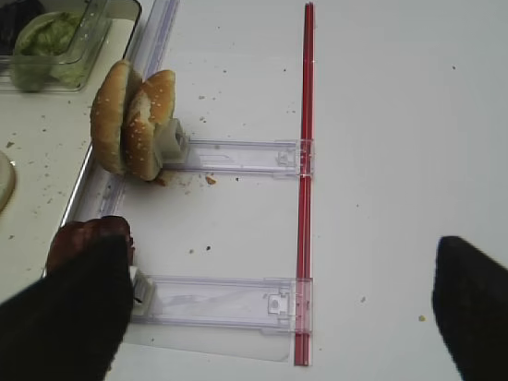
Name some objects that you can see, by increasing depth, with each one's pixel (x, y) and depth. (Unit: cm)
round bread bun: [110, 104], 32.2 cm
clear plastic rail: [267, 305], 33.1 cm
round bread bun: [151, 109], 33.7 cm
red strip: [303, 271], 34.6 cm
clear plastic rail: [275, 159], 41.0 cm
green lettuce: [49, 34], 46.6 cm

